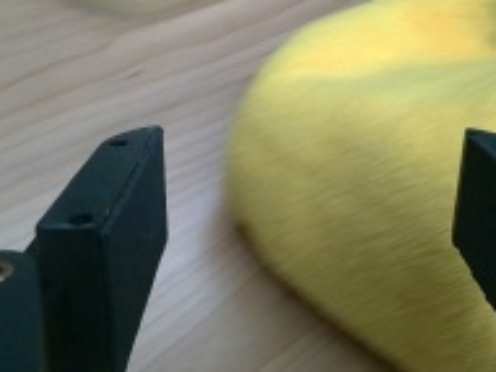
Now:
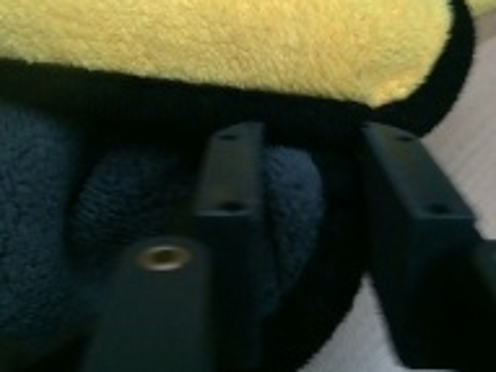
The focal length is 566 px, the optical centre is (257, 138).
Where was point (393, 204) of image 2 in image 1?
on the gripper
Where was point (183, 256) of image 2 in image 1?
on the gripper
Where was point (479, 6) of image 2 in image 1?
out of view
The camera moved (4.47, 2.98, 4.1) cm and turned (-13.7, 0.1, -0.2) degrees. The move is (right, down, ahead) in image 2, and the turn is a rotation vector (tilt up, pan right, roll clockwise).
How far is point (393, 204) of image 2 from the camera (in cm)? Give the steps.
In image 1: it moves with the camera, so can't triangulate
Depth ≈ 8.1 cm
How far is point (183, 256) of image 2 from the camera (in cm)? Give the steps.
In image 1: it moves with the camera, so can't triangulate
Depth ≈ 6.9 cm
